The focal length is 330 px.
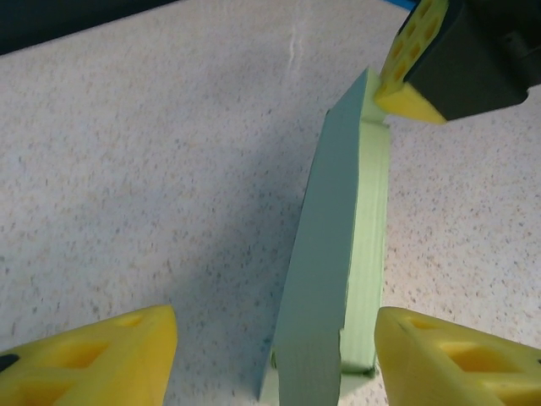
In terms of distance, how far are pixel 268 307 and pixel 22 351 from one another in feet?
0.595

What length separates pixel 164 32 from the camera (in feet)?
1.491

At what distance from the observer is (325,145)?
0.196 meters

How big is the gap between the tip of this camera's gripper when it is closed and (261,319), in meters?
0.144

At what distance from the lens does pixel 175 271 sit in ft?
0.800

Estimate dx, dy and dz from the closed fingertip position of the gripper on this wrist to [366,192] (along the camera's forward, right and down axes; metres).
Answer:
(0.061, 0.044, -0.039)

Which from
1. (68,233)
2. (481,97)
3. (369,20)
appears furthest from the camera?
(369,20)

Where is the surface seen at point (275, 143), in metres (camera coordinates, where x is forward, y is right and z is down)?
(0.338, 0.006, -0.060)

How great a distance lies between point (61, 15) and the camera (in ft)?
1.425

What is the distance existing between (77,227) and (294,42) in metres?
0.376

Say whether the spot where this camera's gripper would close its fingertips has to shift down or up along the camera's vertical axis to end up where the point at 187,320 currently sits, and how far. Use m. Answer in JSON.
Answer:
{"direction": "down", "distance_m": 0.046}

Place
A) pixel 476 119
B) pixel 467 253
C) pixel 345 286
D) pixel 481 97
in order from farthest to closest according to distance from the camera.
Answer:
1. pixel 476 119
2. pixel 467 253
3. pixel 481 97
4. pixel 345 286

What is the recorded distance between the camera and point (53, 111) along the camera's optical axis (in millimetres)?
338

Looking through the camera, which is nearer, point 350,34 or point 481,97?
point 481,97

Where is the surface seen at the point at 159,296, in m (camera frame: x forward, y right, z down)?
(0.232, -0.079, 0.066)

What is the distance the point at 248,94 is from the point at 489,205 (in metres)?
0.277

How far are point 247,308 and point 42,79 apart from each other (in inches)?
13.70

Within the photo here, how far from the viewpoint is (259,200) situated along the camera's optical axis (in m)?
0.291

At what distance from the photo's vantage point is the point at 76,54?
40.4cm

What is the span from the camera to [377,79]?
0.188 m

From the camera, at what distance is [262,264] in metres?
0.254

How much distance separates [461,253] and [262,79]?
290mm

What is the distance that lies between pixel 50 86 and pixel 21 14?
128 millimetres

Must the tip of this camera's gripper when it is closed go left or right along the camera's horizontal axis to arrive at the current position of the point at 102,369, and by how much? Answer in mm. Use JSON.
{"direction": "left", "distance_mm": 32}

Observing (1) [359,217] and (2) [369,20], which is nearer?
(1) [359,217]

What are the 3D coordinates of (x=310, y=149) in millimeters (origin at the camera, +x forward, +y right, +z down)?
(337, 41, -54)

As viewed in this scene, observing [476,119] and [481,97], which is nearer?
[481,97]
